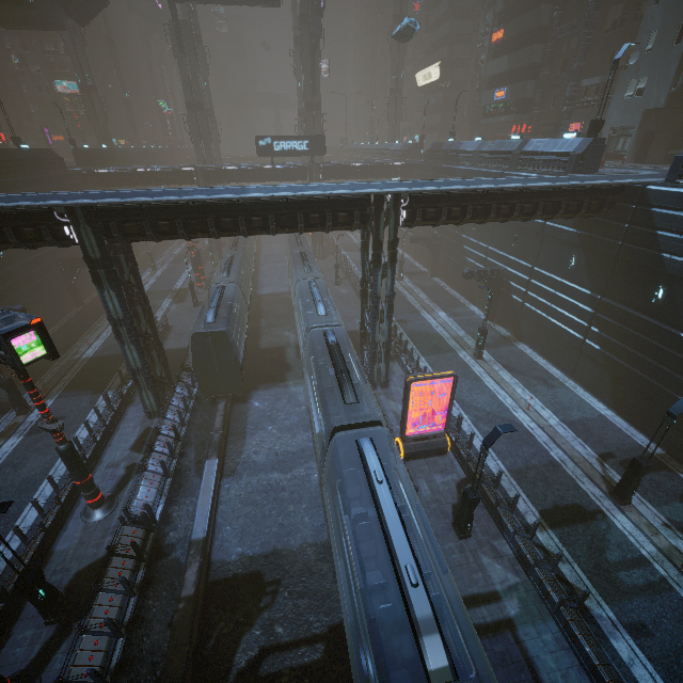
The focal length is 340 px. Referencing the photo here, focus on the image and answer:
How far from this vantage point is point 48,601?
36.4 ft

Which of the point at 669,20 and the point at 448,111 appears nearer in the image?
the point at 669,20

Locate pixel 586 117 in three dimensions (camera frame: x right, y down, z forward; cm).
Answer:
(2400, -2191, 3347)

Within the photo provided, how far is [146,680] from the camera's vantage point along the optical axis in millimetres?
10891

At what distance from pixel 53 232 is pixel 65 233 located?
1.41ft

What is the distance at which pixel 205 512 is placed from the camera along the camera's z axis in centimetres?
1538

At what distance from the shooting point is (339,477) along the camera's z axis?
13531 mm

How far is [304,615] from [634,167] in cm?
3734

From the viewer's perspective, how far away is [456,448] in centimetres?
1728

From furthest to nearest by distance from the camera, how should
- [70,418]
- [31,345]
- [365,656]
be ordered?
[70,418]
[31,345]
[365,656]

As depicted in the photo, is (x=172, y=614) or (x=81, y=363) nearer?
(x=172, y=614)

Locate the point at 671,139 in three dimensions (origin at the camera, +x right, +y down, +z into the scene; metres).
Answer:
(29.12, -17.83, 30.11)

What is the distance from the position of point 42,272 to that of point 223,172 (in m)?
21.2

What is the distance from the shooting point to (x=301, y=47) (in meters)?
43.9

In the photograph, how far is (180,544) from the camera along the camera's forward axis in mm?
14664

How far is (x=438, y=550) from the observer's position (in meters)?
9.09

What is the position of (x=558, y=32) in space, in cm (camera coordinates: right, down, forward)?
(2118, -3014, 3331)

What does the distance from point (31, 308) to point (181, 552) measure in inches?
1046

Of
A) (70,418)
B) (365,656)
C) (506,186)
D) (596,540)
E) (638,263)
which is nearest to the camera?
(365,656)

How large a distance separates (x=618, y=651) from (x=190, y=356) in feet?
84.5

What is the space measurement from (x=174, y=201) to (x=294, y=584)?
15961 mm

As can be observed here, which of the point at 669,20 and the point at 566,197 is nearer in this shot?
the point at 566,197

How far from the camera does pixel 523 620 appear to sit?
11.4 metres
